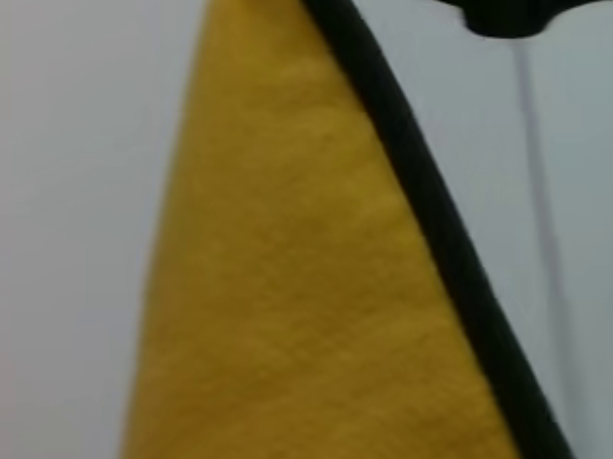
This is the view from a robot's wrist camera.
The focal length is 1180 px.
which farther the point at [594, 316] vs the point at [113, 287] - the point at [594, 316]
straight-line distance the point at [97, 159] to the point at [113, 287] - 2.1 in
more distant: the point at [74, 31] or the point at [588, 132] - the point at [588, 132]
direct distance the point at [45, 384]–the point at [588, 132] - 12.4 in
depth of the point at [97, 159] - 19.2 in
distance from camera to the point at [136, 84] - 19.9 in
